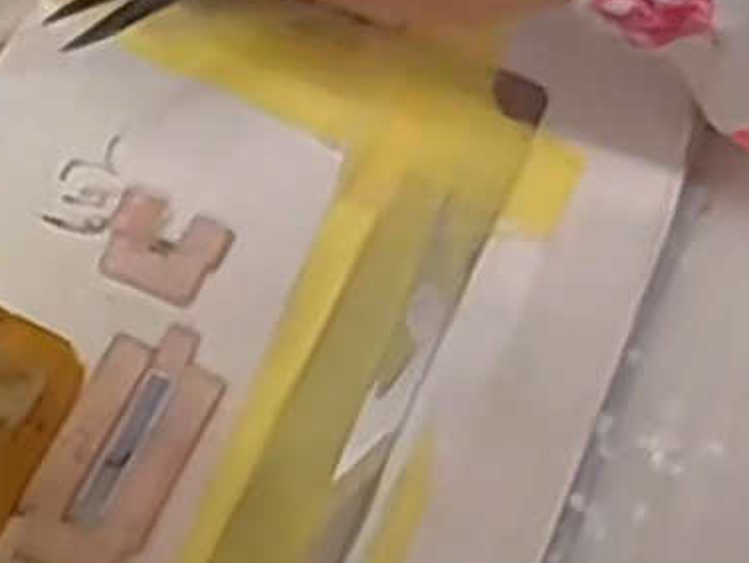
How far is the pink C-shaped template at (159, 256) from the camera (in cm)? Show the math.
Edges: (110, 219), (219, 267)
Physical span ≈ 2.7 cm
Span in pixels = √((219 - 110)² + (267 - 219)²) = 119 px
Focal length ≈ 1540 px
Distance = focal length · physical span / span in pixels = 1540 · 2.7 / 119 = 34.9 cm
